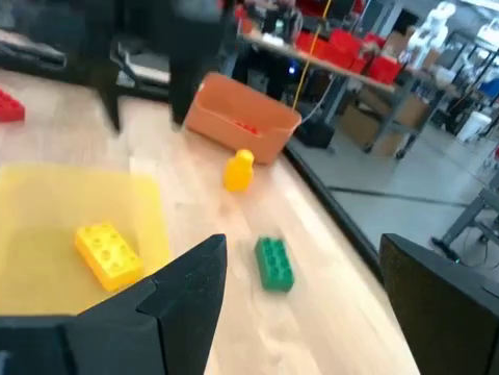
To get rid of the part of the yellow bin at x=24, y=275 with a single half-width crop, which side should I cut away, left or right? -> Left.
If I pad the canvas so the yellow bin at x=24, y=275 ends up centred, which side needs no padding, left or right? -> Right.
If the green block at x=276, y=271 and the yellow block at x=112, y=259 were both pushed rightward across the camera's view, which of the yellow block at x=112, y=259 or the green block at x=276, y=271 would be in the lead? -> The green block.
